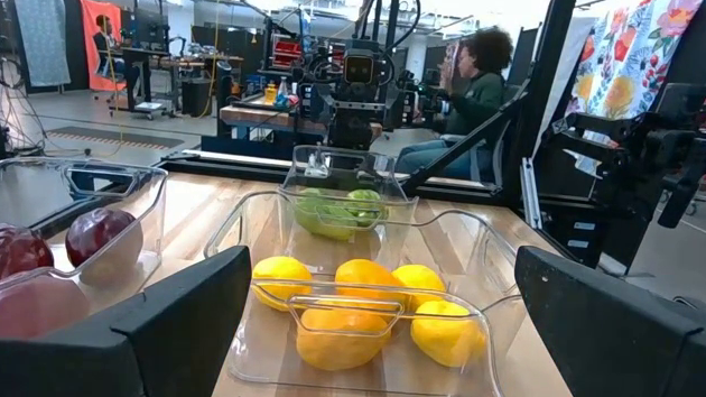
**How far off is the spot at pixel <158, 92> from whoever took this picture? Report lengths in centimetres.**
Roughly 541.0 centimetres.

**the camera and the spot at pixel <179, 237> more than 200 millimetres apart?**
yes

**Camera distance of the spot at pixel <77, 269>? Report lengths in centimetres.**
The spot at pixel <77, 269> sits about 28.8 centimetres away.

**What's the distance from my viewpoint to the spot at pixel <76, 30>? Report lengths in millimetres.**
Around 5136 millimetres.

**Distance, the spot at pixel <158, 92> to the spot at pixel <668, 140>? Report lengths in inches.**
240.3 inches or so.

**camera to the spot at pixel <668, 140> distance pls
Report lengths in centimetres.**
Depth: 57.0 centimetres.

